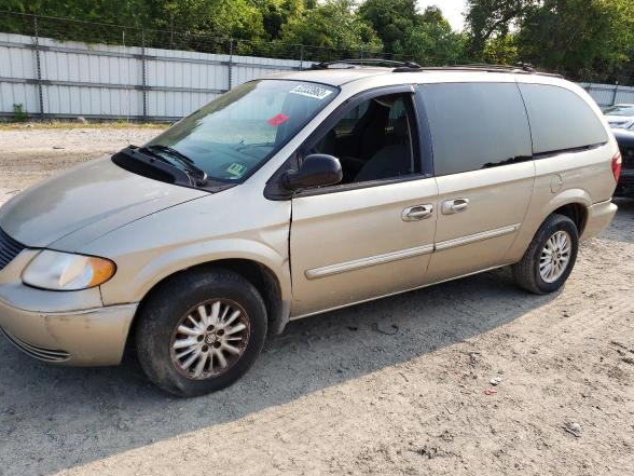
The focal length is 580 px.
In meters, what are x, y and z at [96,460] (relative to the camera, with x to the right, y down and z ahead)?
(-1.04, 1.05, 2.71)

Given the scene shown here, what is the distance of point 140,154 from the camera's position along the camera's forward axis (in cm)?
385

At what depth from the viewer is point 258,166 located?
10.9 feet

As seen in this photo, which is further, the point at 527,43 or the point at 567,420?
the point at 527,43

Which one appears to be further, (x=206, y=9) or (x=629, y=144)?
(x=206, y=9)

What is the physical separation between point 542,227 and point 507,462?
242cm

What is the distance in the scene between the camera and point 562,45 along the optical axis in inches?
1098

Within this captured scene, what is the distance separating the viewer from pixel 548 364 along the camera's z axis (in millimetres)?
3907

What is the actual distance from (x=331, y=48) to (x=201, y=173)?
19243 mm

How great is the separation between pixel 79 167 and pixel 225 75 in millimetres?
14758

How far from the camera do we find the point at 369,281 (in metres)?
3.78

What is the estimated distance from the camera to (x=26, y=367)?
134 inches

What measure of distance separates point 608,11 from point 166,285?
29.9m

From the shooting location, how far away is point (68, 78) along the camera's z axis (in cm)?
1514

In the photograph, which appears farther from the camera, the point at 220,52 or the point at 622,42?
the point at 622,42

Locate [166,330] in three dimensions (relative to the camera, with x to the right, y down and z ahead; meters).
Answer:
(-0.78, 0.48, 3.00)

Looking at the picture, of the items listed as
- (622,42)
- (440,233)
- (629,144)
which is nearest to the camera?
(440,233)

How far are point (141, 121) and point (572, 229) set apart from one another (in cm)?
1412

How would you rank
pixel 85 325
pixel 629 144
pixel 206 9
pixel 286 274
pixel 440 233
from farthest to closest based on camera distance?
1. pixel 206 9
2. pixel 629 144
3. pixel 440 233
4. pixel 286 274
5. pixel 85 325

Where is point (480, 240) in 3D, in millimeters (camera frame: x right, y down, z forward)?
(1210, 15, 4295)

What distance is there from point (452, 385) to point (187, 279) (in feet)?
5.74

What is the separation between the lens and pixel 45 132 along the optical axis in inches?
516

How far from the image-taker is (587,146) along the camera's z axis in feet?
16.3
